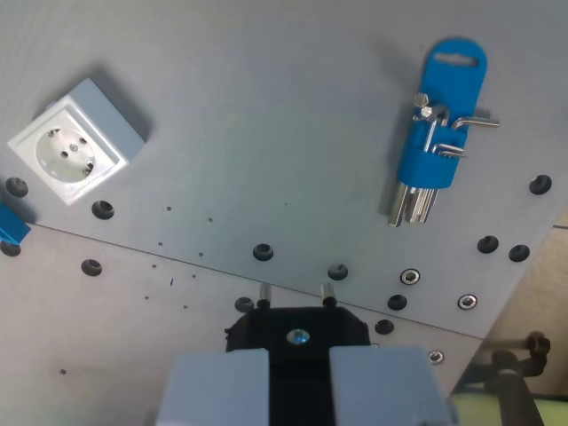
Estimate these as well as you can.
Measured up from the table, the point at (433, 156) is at 0.022 m.
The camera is 0.407 m above the table.
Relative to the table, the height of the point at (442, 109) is 0.023 m.
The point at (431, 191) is 0.018 m above the table.
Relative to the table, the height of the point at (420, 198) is 0.019 m.
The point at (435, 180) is 0.020 m above the table.
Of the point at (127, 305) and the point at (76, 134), the point at (127, 305) is lower.
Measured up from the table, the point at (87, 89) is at 0.015 m.
